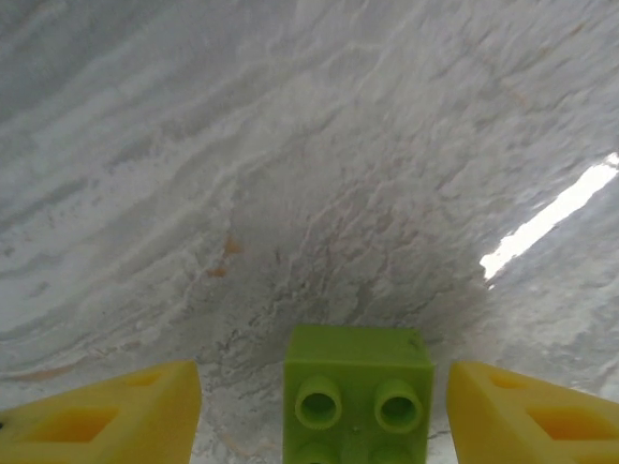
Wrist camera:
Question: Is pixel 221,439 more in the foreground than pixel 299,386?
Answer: No.

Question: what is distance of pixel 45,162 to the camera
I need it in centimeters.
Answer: Estimated at 10 centimetres.

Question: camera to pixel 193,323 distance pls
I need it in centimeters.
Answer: I'd say 11 centimetres.

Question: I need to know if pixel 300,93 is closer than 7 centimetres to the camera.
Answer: No.

